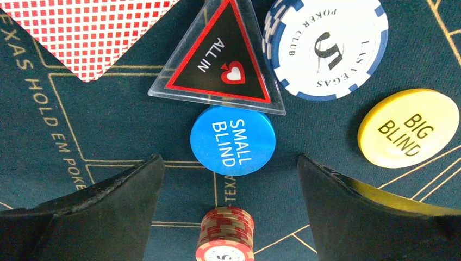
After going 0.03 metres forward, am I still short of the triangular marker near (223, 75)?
No.

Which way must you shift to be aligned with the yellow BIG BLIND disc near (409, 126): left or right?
right

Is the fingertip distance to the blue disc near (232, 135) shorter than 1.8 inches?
Yes.

